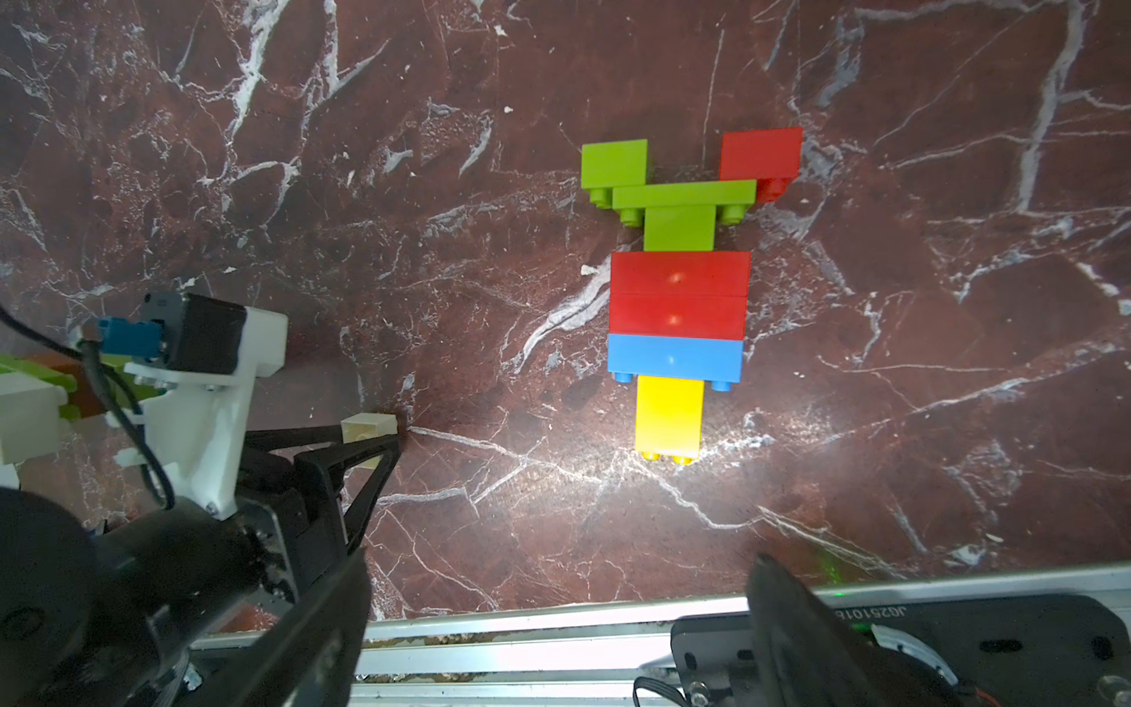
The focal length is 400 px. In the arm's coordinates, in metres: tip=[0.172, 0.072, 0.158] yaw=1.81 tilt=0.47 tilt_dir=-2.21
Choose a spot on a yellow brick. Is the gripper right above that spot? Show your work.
Yellow brick: pixel (669, 417)
Where the gripper would land: (636, 410)
Gap right in the image ~ 0.020 m
Gap up in the image ~ 0.006 m
Image right, in the arm's axes = (cos(yaw), sin(yaw)) = (cos(1.81), sin(1.81)) = (-0.237, 0.972)
Image up, in the arm's axes = (-sin(yaw), cos(yaw)) = (-0.972, -0.237)
Move = gap right * image right + gap up * image up = 0.020 * (-0.237, 0.972) + 0.006 * (-0.972, -0.237) = (-0.011, 0.018) m
Target = tip + move = (0.172, 0.072) + (-0.011, 0.018) = (0.161, 0.090) m
Distance to move = sqrt((-0.011)**2 + 0.018**2) = 0.021 m
Lined up (within 0.02 m)? 0.021 >= 0.02, so no
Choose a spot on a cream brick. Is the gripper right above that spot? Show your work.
Cream brick: pixel (366, 427)
Where the gripper would land: (636, 410)
Gap right in the image ~ -0.184 m
Gap up in the image ~ -0.022 m
Image right, in the arm's axes = (cos(yaw), sin(yaw)) = (cos(1.81), sin(1.81)) = (-0.237, 0.972)
Image up, in the arm's axes = (-sin(yaw), cos(yaw)) = (-0.972, -0.237)
Move = gap right * image right + gap up * image up = -0.184 * (-0.237, 0.972) + (-0.022) * (-0.972, -0.237) = (0.065, -0.174) m
Target = tip + move = (0.172, 0.072) + (0.065, -0.174) = (0.237, -0.102) m
Distance to move = sqrt(0.065**2 + (-0.174)**2) = 0.186 m
Lined up (within 0.02 m)? 0.186 >= 0.02, so no
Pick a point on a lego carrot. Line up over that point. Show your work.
Lego carrot: pixel (676, 307)
Where the gripper would land: (636, 410)
Gap right in the image ~ 0.021 m
Gap up in the image ~ 0.059 m
Image right, in the arm's axes = (cos(yaw), sin(yaw)) = (cos(1.81), sin(1.81)) = (-0.237, 0.972)
Image up, in the arm's axes = (-sin(yaw), cos(yaw)) = (-0.972, -0.237)
Move = gap right * image right + gap up * image up = 0.021 * (-0.237, 0.972) + 0.059 * (-0.972, -0.237) = (-0.062, 0.006) m
Target = tip + move = (0.172, 0.072) + (-0.062, 0.006) = (0.110, 0.078) m
Distance to move = sqrt((-0.062)**2 + 0.006**2) = 0.062 m
Lined up already (within 0.02 m)? 0.062 >= 0.02, so no
